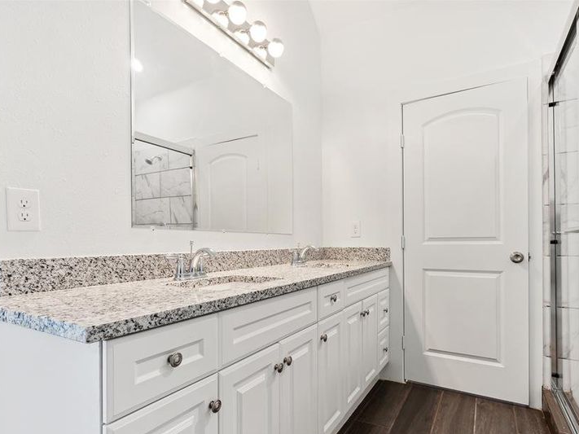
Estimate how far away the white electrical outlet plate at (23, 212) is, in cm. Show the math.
Opposite edges: (23, 188), (23, 231)
Real size ≈ 12.3 cm
Size in the image = 231 − 188 = 43 px
Focal length ≈ 340 px
Depth = focal length × real size ÷ size in the image = 340 × 12.3 ÷ 43 = 97.3 cm
